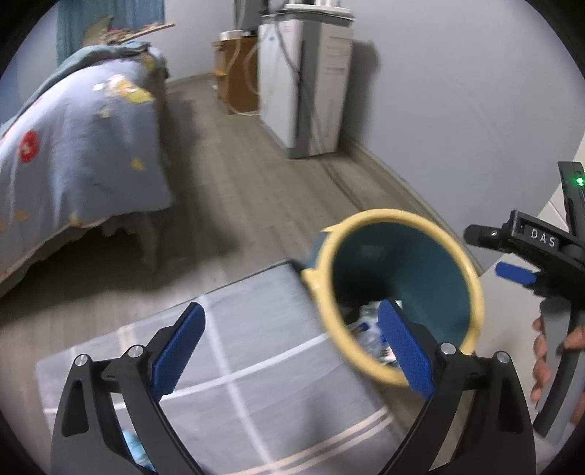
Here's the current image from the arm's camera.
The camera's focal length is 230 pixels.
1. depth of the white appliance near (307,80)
About 63.5 cm.
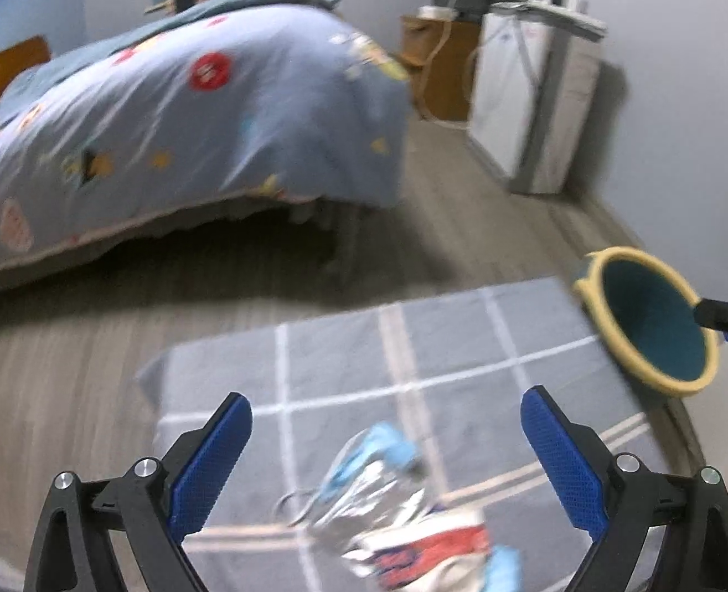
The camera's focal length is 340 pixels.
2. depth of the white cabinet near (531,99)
About 76.4 cm.
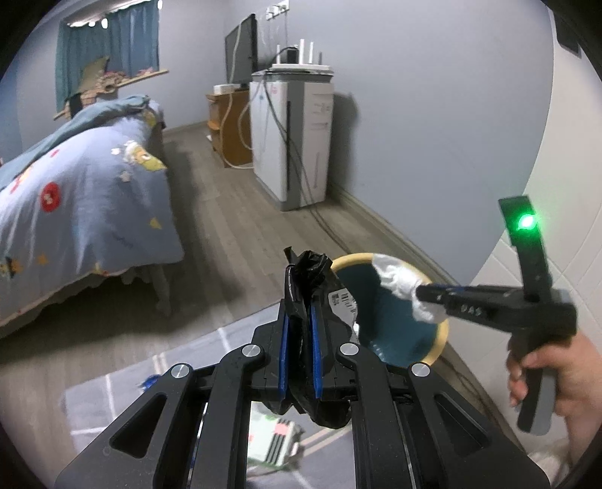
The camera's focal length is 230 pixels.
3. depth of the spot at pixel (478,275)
About 43.8 cm.
